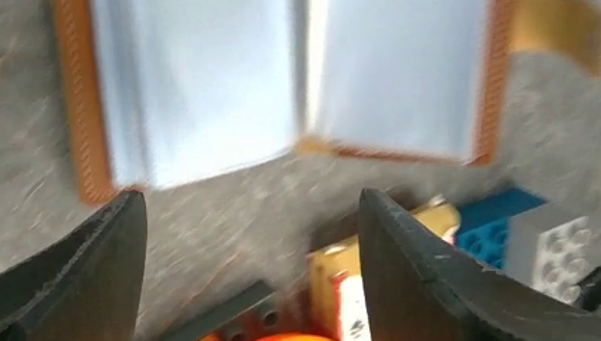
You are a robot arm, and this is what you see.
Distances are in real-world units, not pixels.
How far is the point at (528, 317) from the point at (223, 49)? 13.6 cm
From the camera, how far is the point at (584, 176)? 36.9 cm
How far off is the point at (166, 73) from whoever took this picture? 18.1 cm
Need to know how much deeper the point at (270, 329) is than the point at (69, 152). 6.2 cm
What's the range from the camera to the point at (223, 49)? 18.9 cm
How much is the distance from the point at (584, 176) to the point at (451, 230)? 14.4 cm
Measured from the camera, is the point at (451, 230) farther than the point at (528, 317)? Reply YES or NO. YES
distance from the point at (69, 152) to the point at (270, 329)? 11.1 cm
